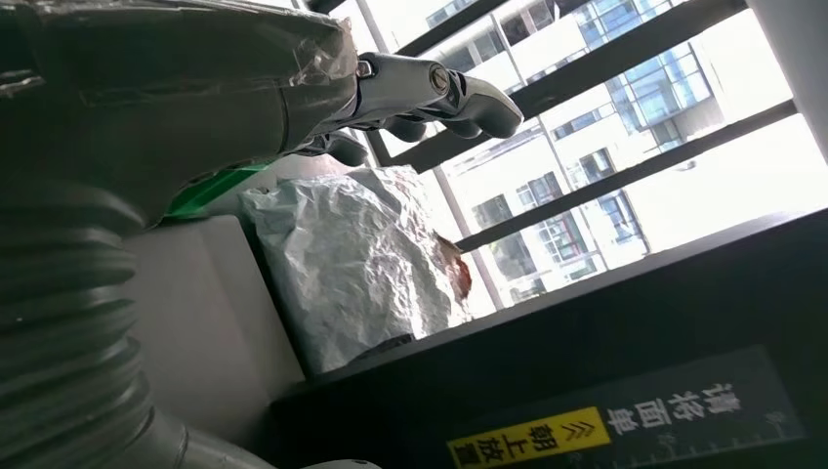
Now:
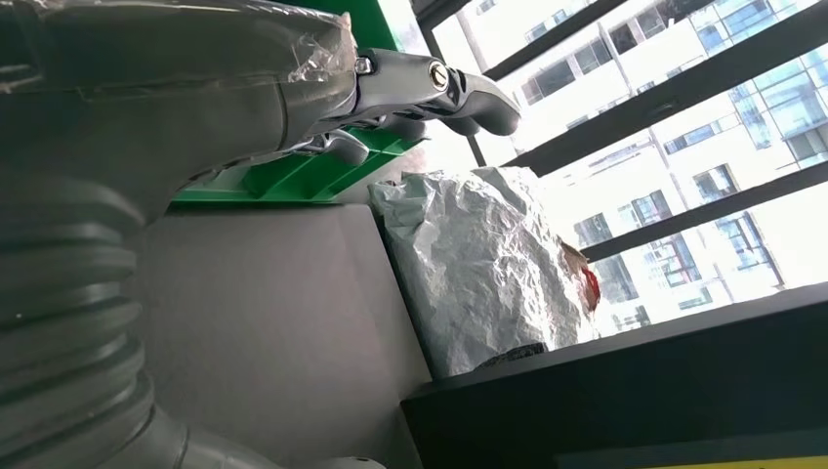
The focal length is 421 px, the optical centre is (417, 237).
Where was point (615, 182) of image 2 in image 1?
[513, 165]
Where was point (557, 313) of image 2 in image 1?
[429, 303]
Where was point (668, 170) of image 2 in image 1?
[554, 155]
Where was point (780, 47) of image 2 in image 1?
[643, 45]
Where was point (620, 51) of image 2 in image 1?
[512, 42]
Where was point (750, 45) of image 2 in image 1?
[621, 42]
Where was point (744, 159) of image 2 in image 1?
[619, 143]
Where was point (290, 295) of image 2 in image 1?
[144, 317]
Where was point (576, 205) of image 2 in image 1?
[479, 187]
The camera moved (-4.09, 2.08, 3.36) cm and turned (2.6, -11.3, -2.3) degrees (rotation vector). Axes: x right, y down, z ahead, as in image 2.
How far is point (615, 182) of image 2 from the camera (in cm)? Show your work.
Match in image 1: (513, 165)
Lens distortion: small
Without the rotation = (513, 165) rotated by (-2.6, 11.3, 2.3) degrees = (607, 186)
Disparity in x = 607 - 615 = -8 px, too small to triangulate
Depth ≈ 255.4 cm
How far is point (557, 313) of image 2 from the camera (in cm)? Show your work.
Match in image 1: (429, 303)
Lens distortion: small
Without the rotation = (429, 303) rotated by (-2.6, 11.3, 2.3) degrees = (511, 327)
Disparity in x = 511 - 557 = -46 px
Pixels from centre = 511 - 417 = 94 px
Depth = (focal length * move right - pixels from centre * move ahead) / disparity = (421 * (-4.09) - 94 * 3.36) / (-46) = (-1721.89 - 315.84) / (-46) = -2037.73 / (-46) = 44.3 cm
